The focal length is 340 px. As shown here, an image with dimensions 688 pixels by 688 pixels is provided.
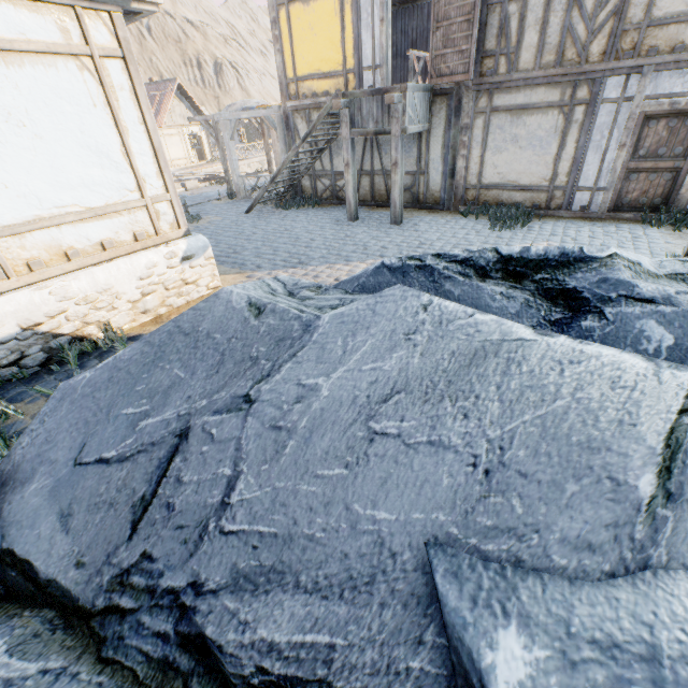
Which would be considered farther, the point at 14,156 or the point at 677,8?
the point at 677,8

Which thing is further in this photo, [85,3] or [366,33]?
[366,33]

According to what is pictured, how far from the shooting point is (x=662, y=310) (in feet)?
6.86

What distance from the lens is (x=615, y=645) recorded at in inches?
50.1

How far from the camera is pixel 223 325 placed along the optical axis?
2.34 meters

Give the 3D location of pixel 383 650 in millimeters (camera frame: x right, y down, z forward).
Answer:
(171, 1340, 1502)

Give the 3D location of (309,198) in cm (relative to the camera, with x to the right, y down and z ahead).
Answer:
(-127, -529, 1249)

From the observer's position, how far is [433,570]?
1.49m

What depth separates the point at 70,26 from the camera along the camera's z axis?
4.17 metres

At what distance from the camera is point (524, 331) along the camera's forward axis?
1.80 m

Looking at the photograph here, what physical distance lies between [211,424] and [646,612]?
218 centimetres

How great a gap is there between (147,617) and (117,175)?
5.47 m

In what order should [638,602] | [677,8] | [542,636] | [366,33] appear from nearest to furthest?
[542,636] → [638,602] → [677,8] → [366,33]

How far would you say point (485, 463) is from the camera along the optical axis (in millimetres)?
1642

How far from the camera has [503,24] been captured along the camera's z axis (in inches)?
303

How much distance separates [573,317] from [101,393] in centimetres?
330

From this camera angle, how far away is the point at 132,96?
15.9 feet

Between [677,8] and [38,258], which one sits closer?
[38,258]

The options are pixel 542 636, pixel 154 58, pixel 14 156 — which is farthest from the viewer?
pixel 154 58

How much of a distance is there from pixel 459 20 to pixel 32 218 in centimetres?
936

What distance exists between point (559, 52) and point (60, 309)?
35.0 ft

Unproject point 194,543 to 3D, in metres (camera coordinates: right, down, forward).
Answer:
(-0.80, 1.07, 1.84)

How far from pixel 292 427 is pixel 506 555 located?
1.16 metres
